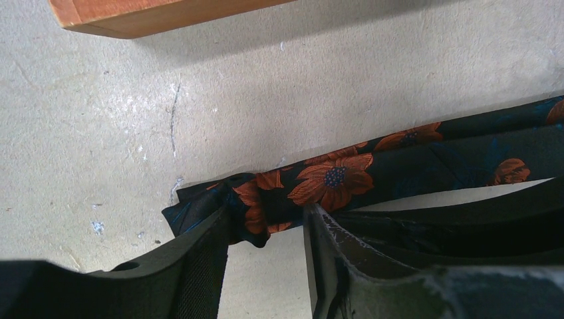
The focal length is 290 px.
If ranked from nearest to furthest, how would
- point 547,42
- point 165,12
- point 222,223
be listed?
point 165,12 → point 222,223 → point 547,42

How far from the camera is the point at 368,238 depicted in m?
0.131

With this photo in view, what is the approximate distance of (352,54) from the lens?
0.460 feet

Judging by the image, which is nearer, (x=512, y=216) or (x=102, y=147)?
(x=512, y=216)

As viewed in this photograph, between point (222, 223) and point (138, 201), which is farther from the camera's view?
point (138, 201)

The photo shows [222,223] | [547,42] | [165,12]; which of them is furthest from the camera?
[547,42]

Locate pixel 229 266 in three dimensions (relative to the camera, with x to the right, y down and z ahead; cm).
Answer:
(-3.5, 6.4, 17.5)

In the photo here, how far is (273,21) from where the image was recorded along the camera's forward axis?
132 mm

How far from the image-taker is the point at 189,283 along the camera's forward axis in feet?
0.268

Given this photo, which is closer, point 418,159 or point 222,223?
point 222,223

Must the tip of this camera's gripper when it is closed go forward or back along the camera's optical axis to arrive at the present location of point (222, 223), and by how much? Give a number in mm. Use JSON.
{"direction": "back", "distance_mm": 23}

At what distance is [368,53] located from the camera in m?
0.141

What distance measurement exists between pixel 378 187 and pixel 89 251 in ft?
0.547

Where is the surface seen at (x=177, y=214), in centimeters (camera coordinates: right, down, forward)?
(-5.8, 2.8, 15.3)

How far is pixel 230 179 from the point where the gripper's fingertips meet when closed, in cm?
2.7

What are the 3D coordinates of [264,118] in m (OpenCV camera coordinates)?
(-0.011, -0.022, 0.146)

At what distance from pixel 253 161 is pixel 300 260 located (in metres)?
0.072

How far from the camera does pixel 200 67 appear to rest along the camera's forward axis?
135 mm

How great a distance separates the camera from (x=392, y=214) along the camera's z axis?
13.5cm

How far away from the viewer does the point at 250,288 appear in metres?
0.182

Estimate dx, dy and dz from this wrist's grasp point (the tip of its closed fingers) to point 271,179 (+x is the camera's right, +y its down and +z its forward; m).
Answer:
(0.000, -0.016, 0.002)

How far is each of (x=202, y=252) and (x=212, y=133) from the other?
0.228 ft

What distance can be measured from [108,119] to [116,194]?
4.1cm

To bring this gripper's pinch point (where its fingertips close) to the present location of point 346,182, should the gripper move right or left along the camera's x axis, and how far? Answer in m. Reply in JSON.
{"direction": "right", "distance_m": 0.039}

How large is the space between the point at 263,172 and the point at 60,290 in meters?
0.119

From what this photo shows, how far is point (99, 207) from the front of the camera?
0.154 meters

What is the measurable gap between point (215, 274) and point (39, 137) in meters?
0.113
